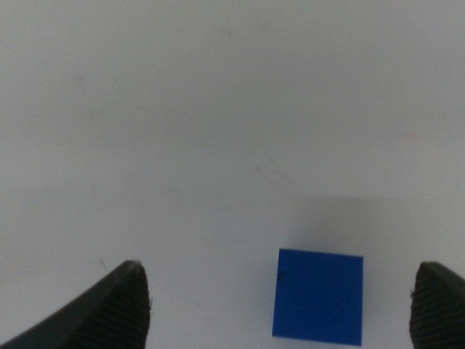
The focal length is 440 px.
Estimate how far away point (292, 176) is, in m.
0.328
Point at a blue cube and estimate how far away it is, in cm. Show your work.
Position in the image: (319, 294)
Edge pixels: (276, 293), (361, 301)
Span in pixels = sqrt((361 - 276)**2 + (301 - 293)**2) = 85 px
Actual span ~ 4.7 cm
Distance from the camera = focal length * actual span / span in pixels = 440 * 4.7 / 85 = 24.3 cm
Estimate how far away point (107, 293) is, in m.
0.095
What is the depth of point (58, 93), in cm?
37.1
